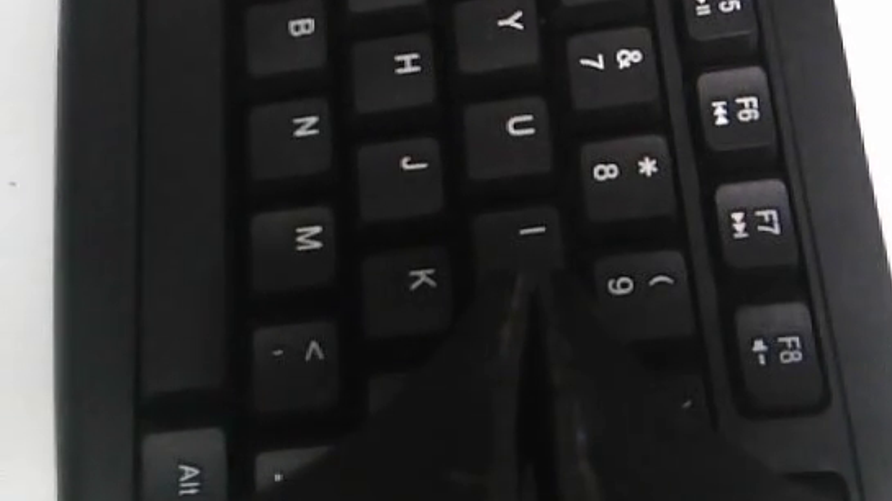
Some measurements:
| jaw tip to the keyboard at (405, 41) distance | 6.1 centimeters. |
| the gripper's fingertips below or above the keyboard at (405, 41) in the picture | Below. |
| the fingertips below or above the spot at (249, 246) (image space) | Below. |
